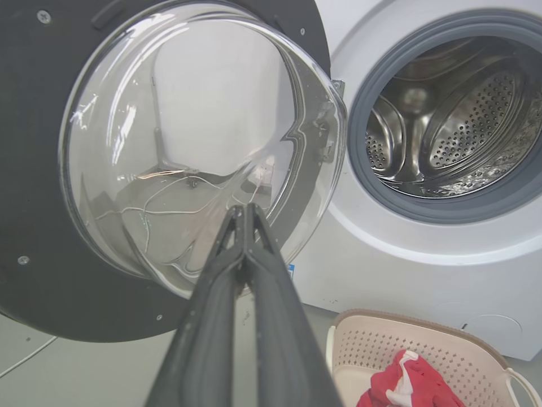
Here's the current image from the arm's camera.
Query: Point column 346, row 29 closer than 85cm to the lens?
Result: Yes
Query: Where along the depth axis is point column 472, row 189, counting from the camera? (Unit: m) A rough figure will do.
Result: Looks like 0.53m.
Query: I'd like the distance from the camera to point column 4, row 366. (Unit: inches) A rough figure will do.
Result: It's 21in away.
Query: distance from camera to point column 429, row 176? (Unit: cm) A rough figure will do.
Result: Point column 429, row 176 sits about 87cm away.
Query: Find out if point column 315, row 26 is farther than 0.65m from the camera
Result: No
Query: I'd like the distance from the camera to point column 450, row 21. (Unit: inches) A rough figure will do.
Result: It's about 15in away.
